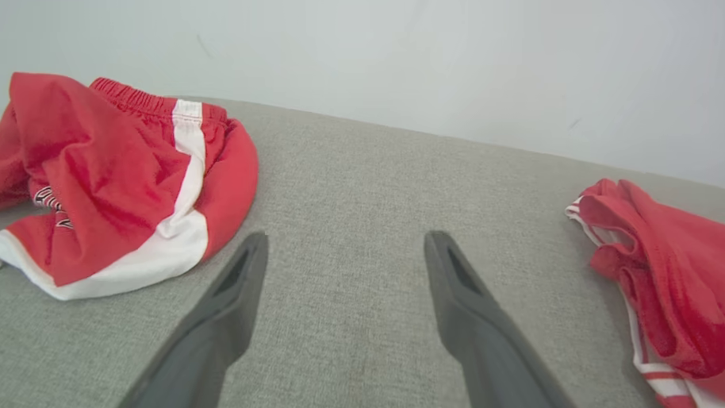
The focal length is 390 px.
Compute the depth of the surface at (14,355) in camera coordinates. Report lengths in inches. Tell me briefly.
Roughly 6.4 inches.

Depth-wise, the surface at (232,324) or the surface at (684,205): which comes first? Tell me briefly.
The surface at (232,324) is nearer the lens.

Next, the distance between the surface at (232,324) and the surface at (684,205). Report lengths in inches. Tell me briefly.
The distance is about 18.1 inches.

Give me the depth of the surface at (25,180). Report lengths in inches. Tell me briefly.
It's about 8.6 inches away.

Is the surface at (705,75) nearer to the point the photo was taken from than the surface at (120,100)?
No

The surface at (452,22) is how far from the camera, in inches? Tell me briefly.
Somewhere near 21.9 inches.

